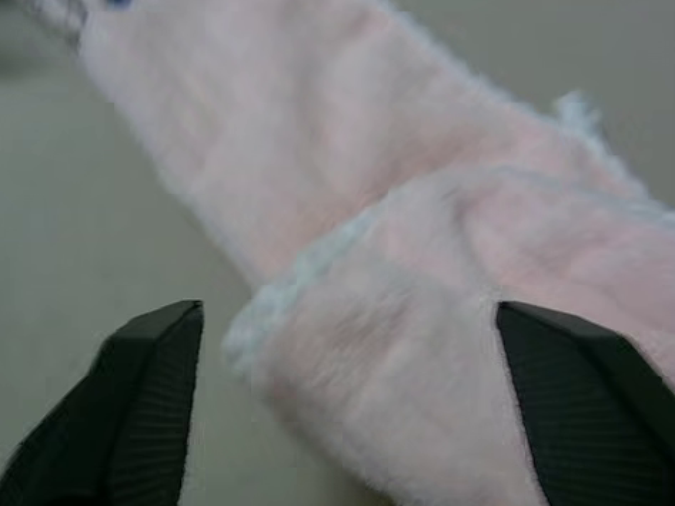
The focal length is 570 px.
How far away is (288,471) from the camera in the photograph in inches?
5.62

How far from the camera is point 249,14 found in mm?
234

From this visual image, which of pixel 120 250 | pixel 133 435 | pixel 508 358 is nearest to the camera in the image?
pixel 133 435

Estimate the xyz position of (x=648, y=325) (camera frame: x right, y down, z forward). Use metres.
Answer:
(0.094, 0.022, 0.178)

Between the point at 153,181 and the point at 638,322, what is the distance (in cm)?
16.2

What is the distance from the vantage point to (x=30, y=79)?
0.206 metres

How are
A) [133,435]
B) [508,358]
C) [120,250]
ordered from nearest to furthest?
[133,435]
[508,358]
[120,250]

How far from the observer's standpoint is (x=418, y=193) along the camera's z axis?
193mm

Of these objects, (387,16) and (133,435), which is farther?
(387,16)

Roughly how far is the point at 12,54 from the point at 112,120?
5.4cm

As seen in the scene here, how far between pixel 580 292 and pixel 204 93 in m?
0.146

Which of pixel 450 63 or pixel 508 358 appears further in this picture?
pixel 450 63

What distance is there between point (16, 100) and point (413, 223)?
0.497 ft

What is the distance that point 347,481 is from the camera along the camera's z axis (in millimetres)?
145

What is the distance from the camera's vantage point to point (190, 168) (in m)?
0.192

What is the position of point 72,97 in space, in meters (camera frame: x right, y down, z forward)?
(-0.100, -0.059, 0.204)

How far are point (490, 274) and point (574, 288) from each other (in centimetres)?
2.6

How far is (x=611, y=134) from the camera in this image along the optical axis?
8.88 inches

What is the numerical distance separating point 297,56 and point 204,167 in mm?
64

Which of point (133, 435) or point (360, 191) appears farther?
point (360, 191)

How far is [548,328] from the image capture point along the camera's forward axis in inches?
3.48

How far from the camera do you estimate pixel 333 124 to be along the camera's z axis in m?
0.205

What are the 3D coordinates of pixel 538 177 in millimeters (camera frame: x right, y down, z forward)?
(69, -26, 200)
